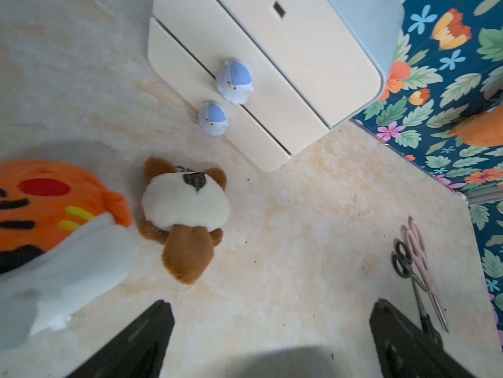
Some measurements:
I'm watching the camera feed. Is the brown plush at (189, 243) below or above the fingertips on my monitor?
The brown plush at (189, 243) appears above the fingertips in the picture.
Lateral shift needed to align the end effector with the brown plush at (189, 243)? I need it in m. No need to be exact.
Around 0.07m left.
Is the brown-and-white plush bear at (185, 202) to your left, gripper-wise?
Yes.
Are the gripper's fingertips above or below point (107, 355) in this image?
The gripper's fingertips appear above point (107, 355) in the image.
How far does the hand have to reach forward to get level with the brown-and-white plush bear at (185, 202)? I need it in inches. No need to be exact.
4in from the fingertips.
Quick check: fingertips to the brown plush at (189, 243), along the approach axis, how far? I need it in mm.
Something like 72mm.
